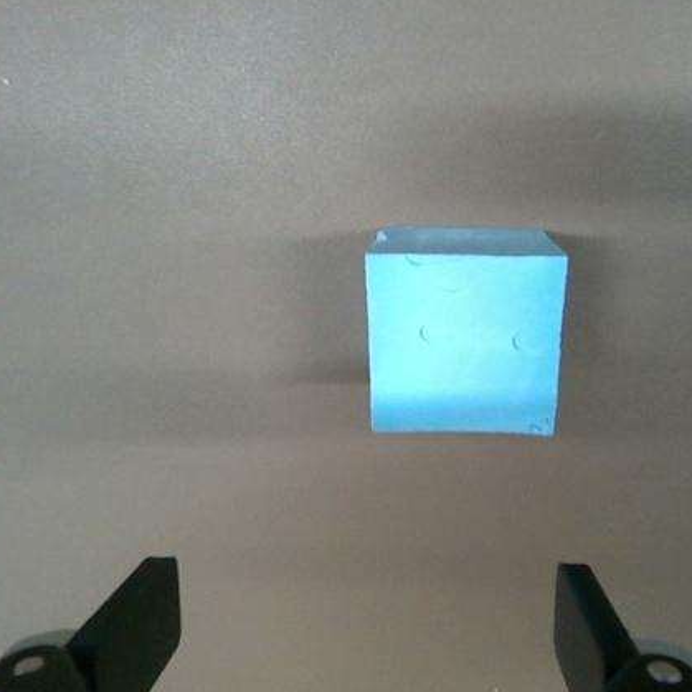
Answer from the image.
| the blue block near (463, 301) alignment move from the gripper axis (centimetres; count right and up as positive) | (2.7, 7.7) |
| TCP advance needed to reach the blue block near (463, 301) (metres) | 0.035 |
